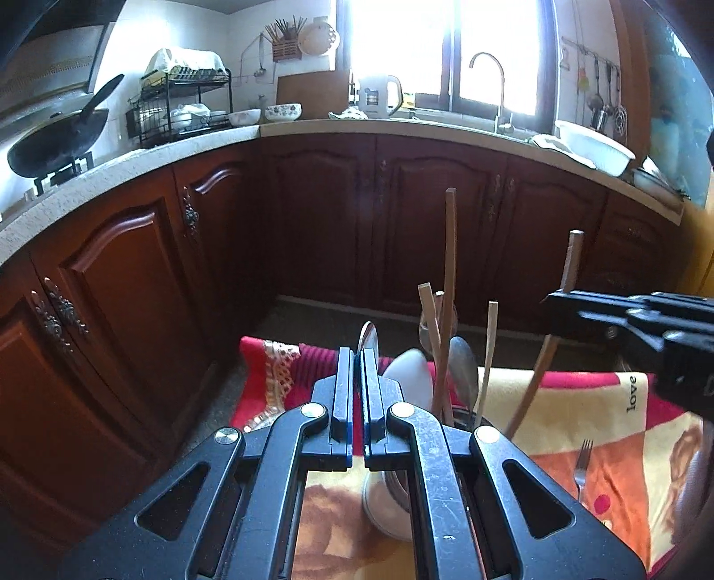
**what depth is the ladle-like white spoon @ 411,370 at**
17.5 cm.

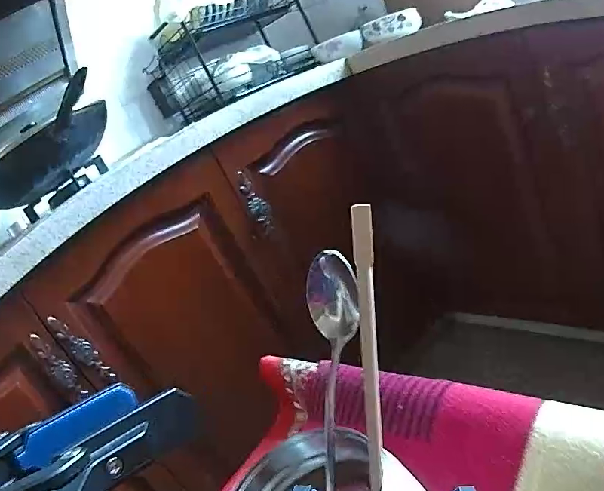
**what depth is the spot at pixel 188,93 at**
131.0 cm.

